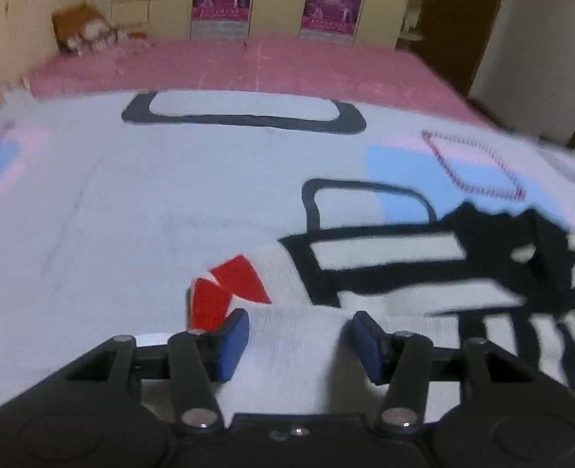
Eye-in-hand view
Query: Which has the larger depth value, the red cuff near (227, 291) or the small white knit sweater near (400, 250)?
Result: the small white knit sweater
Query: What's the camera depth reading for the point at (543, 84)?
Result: about 1970 millimeters
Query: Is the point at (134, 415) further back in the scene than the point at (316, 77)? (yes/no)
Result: no
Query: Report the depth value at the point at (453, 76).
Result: about 2689 millimeters
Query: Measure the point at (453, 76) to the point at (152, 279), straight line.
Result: about 3367 millimeters
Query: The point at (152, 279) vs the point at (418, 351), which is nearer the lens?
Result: the point at (418, 351)
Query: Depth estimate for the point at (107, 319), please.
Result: about 138 millimeters
